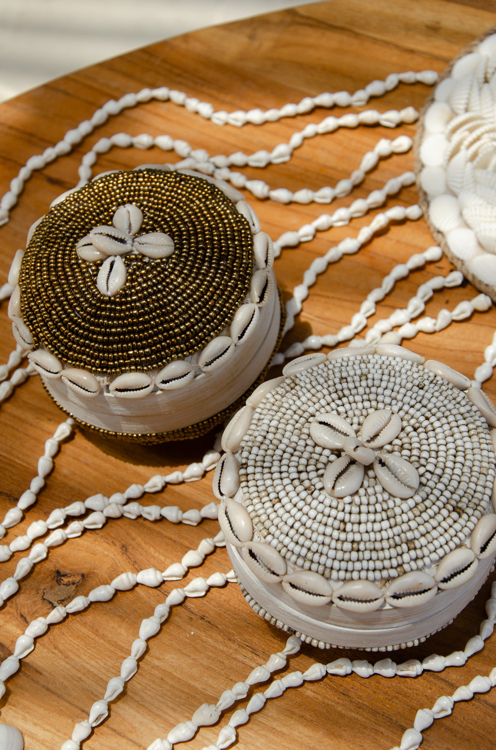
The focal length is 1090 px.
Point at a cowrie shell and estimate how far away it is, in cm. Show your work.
Location: (411, 589)
Edges: (385, 596), (435, 583)
Apparent size = sqrt((435 - 385)**2 + (596 - 583)**2) = 52 px
Actual size ~ 1.9 cm
Depth = focal length * actual size / apparent size = 1090 * 1.9 / 52 = 39.8 cm
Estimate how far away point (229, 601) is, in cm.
47.5
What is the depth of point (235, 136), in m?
0.601
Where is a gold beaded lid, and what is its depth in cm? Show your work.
Location: (150, 287)
Edges: (26, 323), (249, 226)
Apparent size = sqrt((249 - 26)**2 + (323 - 226)**2) = 243 px
Actual size ~ 10.4 cm
Depth = focal length * actual size / apparent size = 1090 * 10.4 / 243 = 46.7 cm
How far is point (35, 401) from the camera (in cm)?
53.3
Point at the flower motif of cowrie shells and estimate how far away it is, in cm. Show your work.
Location: (363, 454)
Edges: (311, 423), (418, 485)
Apparent size = sqrt((418 - 311)**2 + (485 - 423)**2) = 124 px
Actual size ~ 4.8 cm
Depth = focal length * actual size / apparent size = 1090 * 4.8 / 124 = 42.2 cm
